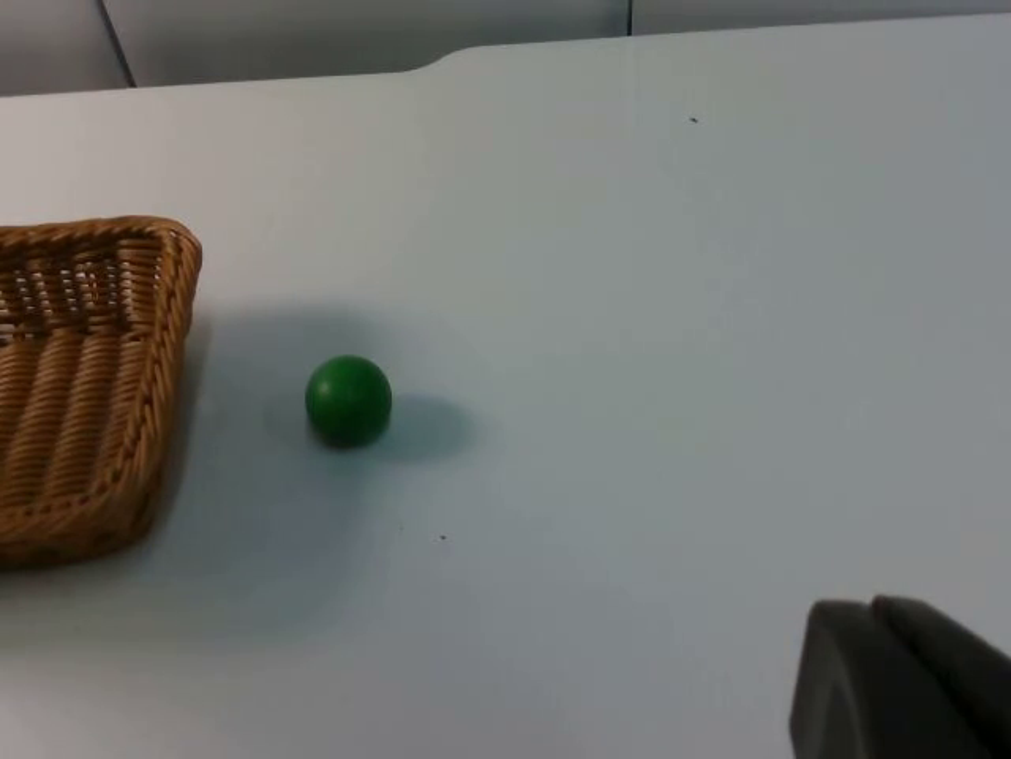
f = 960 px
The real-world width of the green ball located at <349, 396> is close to 0.04 m.
